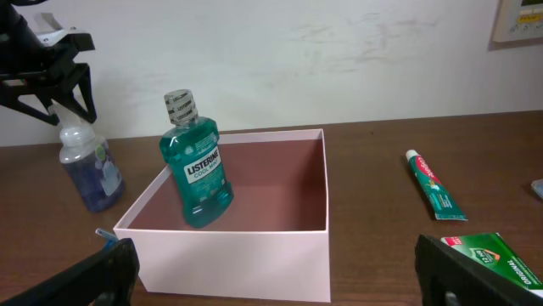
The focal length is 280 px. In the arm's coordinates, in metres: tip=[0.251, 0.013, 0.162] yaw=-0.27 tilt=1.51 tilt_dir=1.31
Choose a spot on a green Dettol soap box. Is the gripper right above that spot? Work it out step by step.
Green Dettol soap box: at (484, 246)
Spot straight below the gripper: below the image
Error right in the image: about 0.184 m
Error up in the image: about 0.118 m
Image right, in the arm's axes = (cos(yaw), sin(yaw)) = (cos(-0.27), sin(-0.27)) = (0.964, -0.267)
Image up, in the arm's axes = (-sin(yaw), cos(yaw)) = (0.267, 0.964)
Move = error right * image right + error up * image up = 0.184 * (0.964, -0.267) + 0.118 * (0.267, 0.964) = (0.209, 0.065) m
Target = tip + move = (0.251, 0.013) + (0.209, 0.065) = (0.460, 0.078) m
Distance to move = sqrt(0.209^2 + 0.065^2) = 0.219 m
Lined up (within 0.02 m)? 0.219 >= 0.02, so no
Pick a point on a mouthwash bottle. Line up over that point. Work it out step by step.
Mouthwash bottle: at (189, 149)
Spot straight below the gripper: below the image
Error right in the image: about -0.102 m
Error up in the image: about 0.215 m
Image right, in the arm's axes = (cos(yaw), sin(yaw)) = (cos(-0.27), sin(-0.27)) = (0.964, -0.267)
Image up, in the arm's axes = (-sin(yaw), cos(yaw)) = (0.267, 0.964)
Move = error right * image right + error up * image up = -0.102 * (0.964, -0.267) + 0.215 * (0.267, 0.964) = (-0.041, 0.234) m
Target = tip + move = (0.251, 0.013) + (-0.041, 0.234) = (0.210, 0.247) m
Distance to move = sqrt((-0.041)^2 + 0.234^2) = 0.238 m
Lined up already (within 0.02 m)? 0.238 >= 0.02, so no
